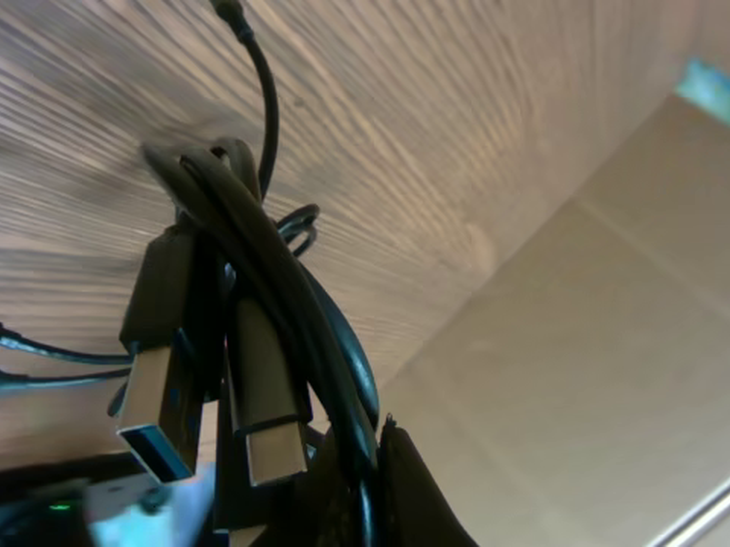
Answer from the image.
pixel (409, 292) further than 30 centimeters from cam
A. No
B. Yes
B. Yes
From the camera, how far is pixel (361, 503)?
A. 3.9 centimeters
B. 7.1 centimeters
B. 7.1 centimeters
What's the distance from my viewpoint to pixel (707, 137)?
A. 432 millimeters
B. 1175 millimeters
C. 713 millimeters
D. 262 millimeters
C. 713 millimeters
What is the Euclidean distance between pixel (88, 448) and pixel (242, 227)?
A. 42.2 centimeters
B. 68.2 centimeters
A. 42.2 centimeters
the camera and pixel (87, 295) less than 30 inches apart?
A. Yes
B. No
A. Yes
